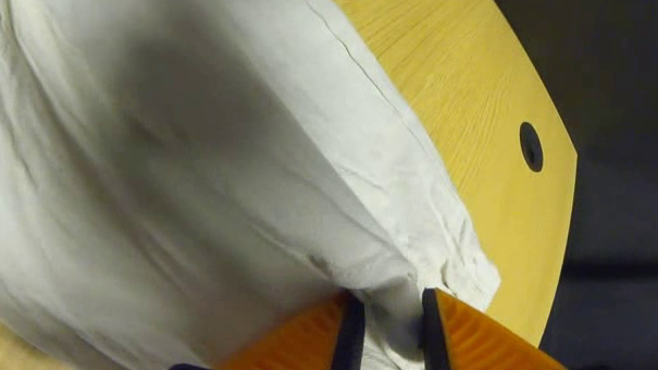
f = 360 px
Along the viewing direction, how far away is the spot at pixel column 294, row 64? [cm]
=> It's 14.5 cm away.
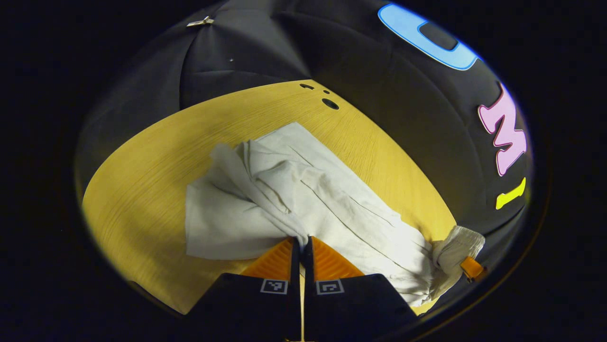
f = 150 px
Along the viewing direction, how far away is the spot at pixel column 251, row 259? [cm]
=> It's 11.3 cm away.
